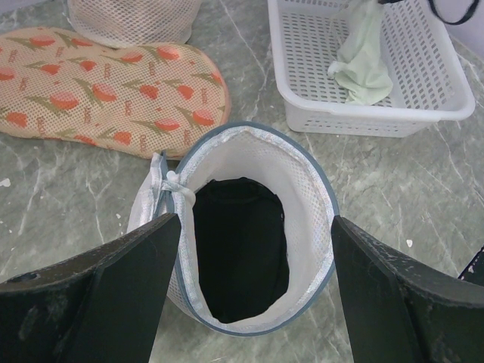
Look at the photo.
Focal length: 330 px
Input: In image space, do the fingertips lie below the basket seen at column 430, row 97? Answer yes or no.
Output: Yes.
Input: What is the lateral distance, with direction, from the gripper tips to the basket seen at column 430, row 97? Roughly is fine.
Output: 10 in right.
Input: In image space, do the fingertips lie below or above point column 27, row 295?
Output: Above.
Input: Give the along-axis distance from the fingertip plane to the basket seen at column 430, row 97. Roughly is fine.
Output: 13 in.
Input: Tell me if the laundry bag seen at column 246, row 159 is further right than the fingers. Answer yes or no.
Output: No.
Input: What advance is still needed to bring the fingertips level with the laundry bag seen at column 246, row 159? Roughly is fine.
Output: 6 in.
